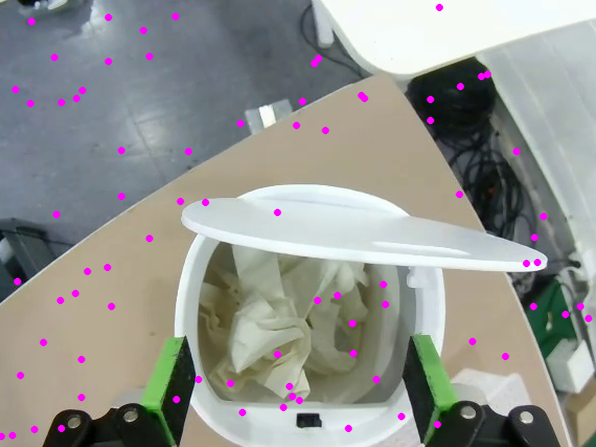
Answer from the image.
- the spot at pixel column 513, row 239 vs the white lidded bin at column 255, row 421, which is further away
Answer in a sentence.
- I think the spot at pixel column 513, row 239.
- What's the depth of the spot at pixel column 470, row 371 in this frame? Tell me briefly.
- 0.312 meters from the camera.
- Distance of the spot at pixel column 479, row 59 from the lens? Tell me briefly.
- About 1.305 meters.
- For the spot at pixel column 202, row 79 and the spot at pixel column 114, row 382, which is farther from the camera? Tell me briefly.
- Probably the spot at pixel column 202, row 79.
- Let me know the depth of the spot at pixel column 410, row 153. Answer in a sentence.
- I'd say 0.335 meters.
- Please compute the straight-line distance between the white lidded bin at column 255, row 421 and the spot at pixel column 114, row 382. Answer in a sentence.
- That's roughly 0.175 meters.
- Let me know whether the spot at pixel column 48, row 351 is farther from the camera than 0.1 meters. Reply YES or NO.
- YES
